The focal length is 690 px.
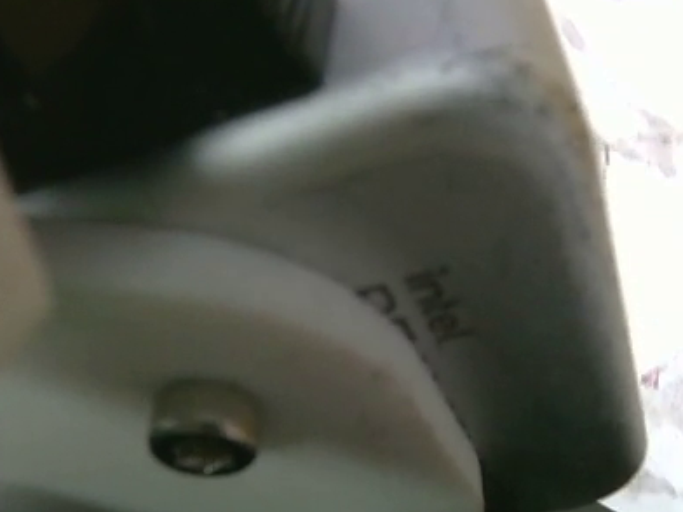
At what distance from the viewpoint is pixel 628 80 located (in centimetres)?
26.0

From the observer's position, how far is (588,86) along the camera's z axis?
0.866ft

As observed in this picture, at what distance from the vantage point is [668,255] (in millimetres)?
258

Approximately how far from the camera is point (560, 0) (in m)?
0.265

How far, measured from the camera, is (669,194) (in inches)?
10.13

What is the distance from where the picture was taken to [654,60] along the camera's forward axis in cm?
25.8

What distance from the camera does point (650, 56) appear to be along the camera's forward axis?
0.847 feet

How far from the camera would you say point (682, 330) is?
0.842ft

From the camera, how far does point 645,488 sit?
261 mm
